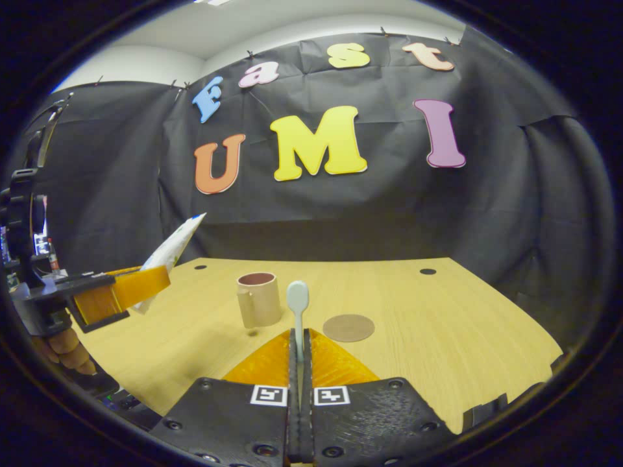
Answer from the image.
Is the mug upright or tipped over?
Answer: The mug is upright.
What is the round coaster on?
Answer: The coaster is on the wooden table.
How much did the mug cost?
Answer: Can't tell from the photo.
i need the depth for the spot at pixel (206, 171)
Tell me briefly.
Answer: It's about 34.5 inches away.
